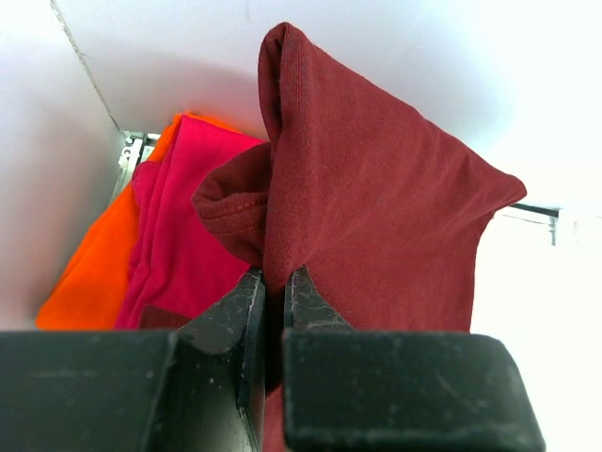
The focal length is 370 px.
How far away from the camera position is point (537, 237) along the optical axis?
0.377 metres

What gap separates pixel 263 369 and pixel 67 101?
0.714 ft

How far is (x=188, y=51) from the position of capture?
223 mm

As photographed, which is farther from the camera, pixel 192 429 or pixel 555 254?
pixel 555 254

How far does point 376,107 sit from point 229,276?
0.157 meters

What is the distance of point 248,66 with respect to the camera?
0.760 ft

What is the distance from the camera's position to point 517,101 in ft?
0.777

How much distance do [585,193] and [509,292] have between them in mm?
119

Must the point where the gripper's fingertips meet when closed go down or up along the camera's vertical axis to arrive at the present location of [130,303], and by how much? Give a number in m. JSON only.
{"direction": "down", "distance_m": 0.032}

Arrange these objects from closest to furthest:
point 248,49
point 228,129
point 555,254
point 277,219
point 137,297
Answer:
point 277,219 < point 248,49 < point 137,297 < point 228,129 < point 555,254

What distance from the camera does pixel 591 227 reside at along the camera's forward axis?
1.299 ft

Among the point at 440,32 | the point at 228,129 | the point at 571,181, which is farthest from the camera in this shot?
the point at 571,181

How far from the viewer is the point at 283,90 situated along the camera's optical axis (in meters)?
0.119

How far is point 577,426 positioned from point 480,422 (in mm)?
415

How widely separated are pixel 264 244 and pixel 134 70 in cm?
18.6

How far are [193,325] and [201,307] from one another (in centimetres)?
17.0

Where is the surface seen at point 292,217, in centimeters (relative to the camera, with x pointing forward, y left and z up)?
(11.8, 0.1, 0.4)

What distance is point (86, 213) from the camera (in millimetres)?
288

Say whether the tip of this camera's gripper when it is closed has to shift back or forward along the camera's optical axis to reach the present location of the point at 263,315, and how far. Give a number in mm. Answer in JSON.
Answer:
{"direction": "back", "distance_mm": 43}

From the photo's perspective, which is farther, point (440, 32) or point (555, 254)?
point (555, 254)

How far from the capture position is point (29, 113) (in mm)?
194

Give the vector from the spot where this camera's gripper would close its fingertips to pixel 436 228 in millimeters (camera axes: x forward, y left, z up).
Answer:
(64, -88, 17)

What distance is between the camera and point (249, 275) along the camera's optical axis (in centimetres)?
12.6

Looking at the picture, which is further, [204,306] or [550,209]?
[550,209]

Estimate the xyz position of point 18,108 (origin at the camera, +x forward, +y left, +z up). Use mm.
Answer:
(185, 140, 61)

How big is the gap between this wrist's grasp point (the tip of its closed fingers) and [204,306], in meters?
0.118

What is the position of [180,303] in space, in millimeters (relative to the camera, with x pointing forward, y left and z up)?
(245, 75, -49)
